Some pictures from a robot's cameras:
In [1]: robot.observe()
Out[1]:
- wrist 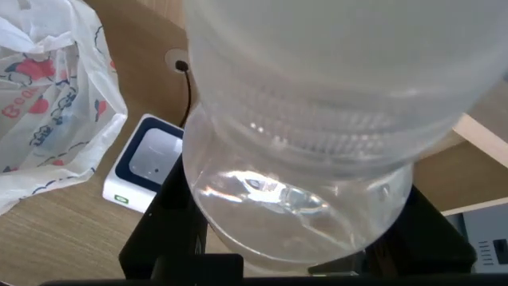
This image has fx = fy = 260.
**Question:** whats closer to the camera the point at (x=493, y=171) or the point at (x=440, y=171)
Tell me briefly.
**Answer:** Looks like the point at (x=493, y=171).

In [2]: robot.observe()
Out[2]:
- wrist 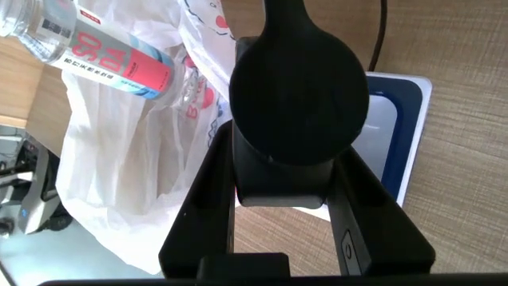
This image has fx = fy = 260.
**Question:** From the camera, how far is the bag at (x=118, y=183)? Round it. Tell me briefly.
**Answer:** About 36 centimeters.

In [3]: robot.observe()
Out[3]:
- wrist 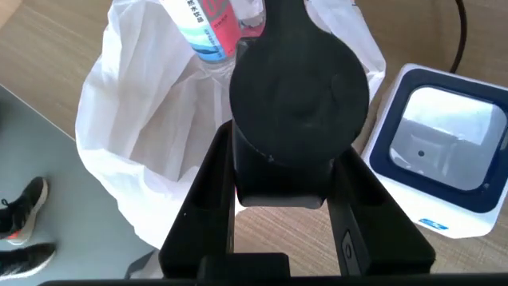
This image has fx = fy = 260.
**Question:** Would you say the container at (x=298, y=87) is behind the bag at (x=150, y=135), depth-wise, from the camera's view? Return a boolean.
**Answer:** False

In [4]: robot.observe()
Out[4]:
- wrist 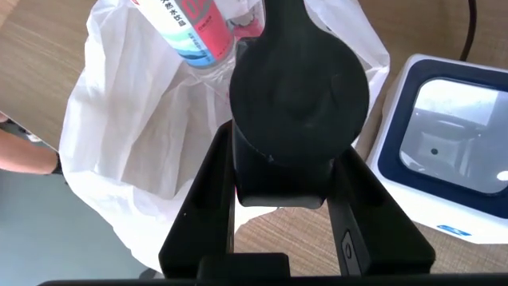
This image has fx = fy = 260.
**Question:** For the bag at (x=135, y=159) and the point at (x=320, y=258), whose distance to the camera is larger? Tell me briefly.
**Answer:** That would be the bag at (x=135, y=159).

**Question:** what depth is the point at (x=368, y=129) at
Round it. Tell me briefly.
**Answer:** Around 25 centimeters.

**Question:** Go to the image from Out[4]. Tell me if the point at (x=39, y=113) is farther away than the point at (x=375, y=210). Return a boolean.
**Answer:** True

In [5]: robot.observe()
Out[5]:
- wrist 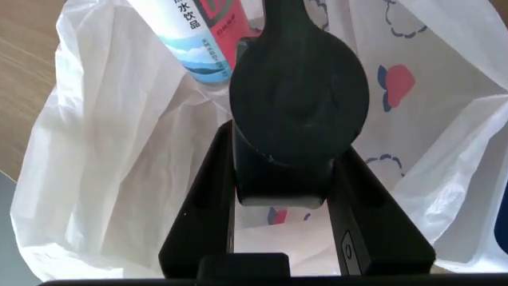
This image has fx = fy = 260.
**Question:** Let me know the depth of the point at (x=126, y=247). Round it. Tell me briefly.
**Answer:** About 22 centimeters from the camera.

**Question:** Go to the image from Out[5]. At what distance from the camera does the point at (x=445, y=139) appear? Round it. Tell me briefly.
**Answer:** 13 centimeters from the camera.

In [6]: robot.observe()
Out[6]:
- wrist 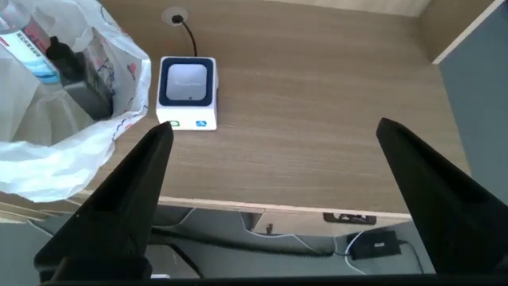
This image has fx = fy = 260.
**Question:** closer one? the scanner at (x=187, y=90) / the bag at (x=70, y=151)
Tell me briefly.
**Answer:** The bag, it seems.

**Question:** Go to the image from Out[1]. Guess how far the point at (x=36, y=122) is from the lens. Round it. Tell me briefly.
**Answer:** It's 34 centimeters away.

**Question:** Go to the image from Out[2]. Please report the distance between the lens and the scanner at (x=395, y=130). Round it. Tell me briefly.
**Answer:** Roughly 16 centimeters from the viewpoint.

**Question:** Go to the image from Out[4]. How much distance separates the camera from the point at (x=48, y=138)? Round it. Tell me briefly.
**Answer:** Estimated at 35 centimeters.

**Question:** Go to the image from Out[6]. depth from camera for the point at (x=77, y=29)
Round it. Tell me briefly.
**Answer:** It's 44 centimeters away.

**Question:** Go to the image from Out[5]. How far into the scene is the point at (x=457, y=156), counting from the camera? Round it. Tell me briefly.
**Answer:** 12 centimeters, roughly.

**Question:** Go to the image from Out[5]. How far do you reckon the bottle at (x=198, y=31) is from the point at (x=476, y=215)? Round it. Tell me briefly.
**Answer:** The distance is about 18 centimeters.

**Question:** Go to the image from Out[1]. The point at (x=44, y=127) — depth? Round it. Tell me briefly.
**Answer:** 34 centimeters or so.

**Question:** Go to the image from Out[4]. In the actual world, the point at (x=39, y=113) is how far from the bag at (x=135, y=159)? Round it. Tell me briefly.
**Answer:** roughly 20 centimeters

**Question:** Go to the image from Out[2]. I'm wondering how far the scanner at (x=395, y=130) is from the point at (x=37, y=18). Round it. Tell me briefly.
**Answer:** Estimated: 27 centimeters.

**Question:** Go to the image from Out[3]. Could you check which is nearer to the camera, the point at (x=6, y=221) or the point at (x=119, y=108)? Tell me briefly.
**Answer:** The point at (x=119, y=108) is nearer the lens.

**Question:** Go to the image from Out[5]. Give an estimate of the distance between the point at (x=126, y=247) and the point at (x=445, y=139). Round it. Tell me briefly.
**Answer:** Looks like 24 centimeters.

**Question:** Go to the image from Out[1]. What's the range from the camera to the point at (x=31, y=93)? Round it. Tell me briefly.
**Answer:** Approximately 35 centimeters.

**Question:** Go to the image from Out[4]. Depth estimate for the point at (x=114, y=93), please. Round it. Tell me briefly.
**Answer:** Approximately 28 centimeters.

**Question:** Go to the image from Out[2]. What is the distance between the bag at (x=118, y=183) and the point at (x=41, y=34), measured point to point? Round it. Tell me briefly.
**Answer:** Best guess: 21 centimeters.

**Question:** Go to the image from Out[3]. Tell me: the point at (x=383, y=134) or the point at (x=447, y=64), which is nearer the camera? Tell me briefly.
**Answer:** Going with the point at (x=383, y=134).

